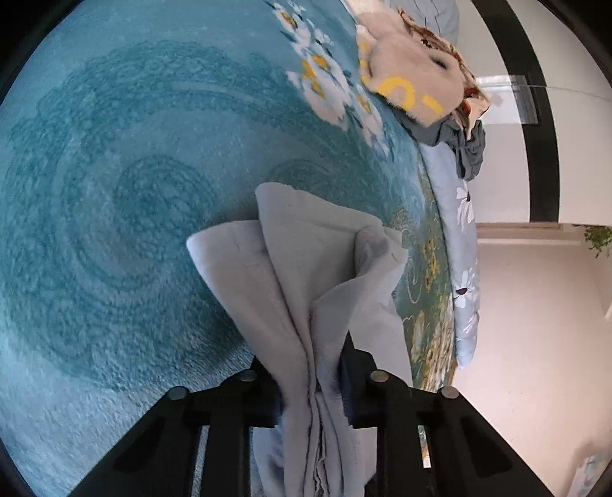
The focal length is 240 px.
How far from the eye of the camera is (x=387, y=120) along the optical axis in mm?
266

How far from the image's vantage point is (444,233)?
0.495 meters

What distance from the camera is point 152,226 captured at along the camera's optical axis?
0.076m

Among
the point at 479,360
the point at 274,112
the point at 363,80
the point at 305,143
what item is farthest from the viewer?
the point at 479,360

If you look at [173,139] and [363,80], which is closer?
[173,139]

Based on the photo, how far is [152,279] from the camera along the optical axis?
2.99 inches

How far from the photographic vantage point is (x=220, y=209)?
0.100 metres

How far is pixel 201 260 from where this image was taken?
88 mm

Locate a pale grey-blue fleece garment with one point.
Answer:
(306, 247)

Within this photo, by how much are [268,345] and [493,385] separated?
2398mm

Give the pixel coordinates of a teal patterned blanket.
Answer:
[115, 172]

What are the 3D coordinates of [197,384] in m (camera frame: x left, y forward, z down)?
(0.050, 0.087, 0.052)

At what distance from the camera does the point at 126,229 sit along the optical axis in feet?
0.221

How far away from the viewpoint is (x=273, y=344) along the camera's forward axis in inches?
3.62

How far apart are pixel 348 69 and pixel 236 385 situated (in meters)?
0.315

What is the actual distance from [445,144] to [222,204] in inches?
19.30

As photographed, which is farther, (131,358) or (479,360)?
(479,360)

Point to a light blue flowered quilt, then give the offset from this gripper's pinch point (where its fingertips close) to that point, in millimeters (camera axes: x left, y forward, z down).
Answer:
(464, 267), offset (-430, 424, -37)

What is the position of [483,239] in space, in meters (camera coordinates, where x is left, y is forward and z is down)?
(-2.571, 2.776, -0.425)

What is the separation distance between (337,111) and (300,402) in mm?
221
